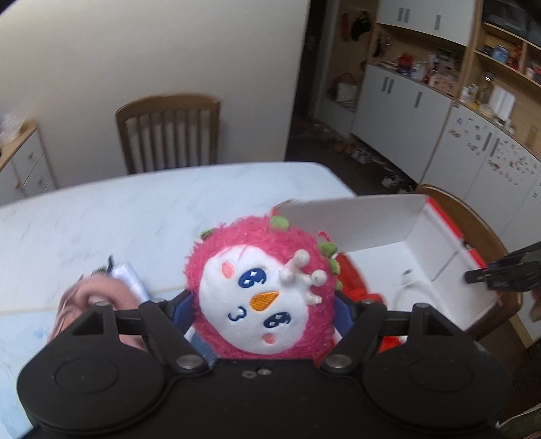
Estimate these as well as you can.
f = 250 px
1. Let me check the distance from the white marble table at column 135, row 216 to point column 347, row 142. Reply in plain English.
The white marble table at column 135, row 216 and point column 347, row 142 sit about 100.1 inches from each other.
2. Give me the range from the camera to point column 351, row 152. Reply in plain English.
Point column 351, row 152 has a depth from the camera of 93.5 inches.
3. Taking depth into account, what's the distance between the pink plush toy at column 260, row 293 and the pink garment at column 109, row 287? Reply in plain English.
A string stretched from the pink plush toy at column 260, row 293 to the pink garment at column 109, row 287 would measure 6.7 inches.
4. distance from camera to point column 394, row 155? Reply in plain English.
Point column 394, row 155 lies at roughly 78.0 inches from the camera.
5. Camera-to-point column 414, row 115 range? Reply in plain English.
From where the picture was taken, point column 414, row 115 is about 64.1 inches away.
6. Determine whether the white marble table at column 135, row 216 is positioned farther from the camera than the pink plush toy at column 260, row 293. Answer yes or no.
yes
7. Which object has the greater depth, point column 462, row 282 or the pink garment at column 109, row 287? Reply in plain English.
Between point column 462, row 282 and the pink garment at column 109, row 287, the one lying at greater depth is point column 462, row 282.
